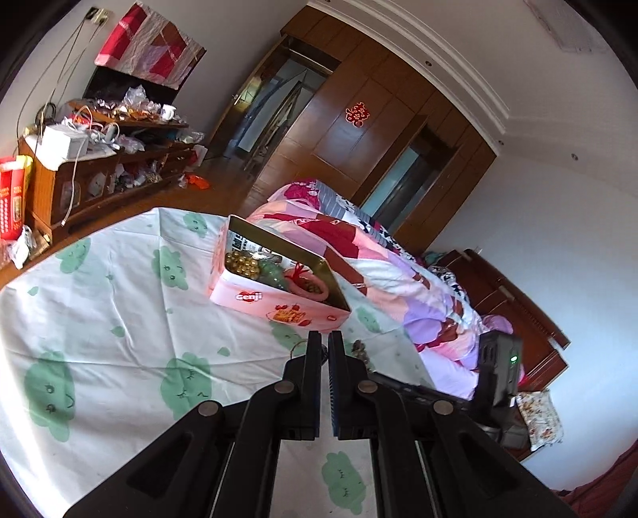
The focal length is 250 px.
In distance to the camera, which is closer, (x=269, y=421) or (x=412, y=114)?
(x=269, y=421)

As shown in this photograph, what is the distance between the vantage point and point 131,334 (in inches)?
6.08

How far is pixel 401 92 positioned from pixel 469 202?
72.71 inches

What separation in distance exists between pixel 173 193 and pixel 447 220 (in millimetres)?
3488

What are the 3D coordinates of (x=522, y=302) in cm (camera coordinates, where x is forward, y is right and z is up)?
(167.1, 183.0, -24.8)

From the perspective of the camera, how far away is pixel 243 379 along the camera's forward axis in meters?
0.207

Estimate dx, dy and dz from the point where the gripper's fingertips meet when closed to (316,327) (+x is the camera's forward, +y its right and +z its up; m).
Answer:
(0.207, -0.007, -0.038)

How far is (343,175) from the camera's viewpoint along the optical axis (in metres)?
2.950

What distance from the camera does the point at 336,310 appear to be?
0.330 meters

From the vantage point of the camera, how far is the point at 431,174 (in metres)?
2.965

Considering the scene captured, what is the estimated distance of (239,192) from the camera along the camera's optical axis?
2.544 meters

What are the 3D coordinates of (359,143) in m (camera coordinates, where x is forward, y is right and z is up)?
(2.752, 0.472, 1.658)

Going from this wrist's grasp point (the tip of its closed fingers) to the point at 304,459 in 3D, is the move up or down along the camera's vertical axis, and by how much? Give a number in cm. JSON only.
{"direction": "down", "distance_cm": 12.6}

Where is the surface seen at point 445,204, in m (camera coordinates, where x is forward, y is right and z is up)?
(3.162, 1.813, 1.029)

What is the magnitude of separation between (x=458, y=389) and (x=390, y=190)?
11.108 feet

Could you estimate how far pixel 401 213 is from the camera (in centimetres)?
326.1

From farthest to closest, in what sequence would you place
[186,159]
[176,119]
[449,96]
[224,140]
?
1. [224,140]
2. [449,96]
3. [186,159]
4. [176,119]

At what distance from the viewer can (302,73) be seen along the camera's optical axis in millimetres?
2944

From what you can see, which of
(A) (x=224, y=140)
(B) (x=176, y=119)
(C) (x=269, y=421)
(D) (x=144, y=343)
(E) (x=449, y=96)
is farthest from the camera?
(A) (x=224, y=140)

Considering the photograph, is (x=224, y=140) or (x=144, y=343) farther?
(x=224, y=140)

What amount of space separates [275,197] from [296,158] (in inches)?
49.16

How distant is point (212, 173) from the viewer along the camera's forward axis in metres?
2.501

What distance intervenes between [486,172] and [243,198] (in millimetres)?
3489

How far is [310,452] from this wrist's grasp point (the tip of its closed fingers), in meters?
0.135

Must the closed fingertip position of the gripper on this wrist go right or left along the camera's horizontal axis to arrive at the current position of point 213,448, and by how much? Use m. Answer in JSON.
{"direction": "left", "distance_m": 0.031}

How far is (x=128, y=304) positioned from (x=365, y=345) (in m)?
0.338
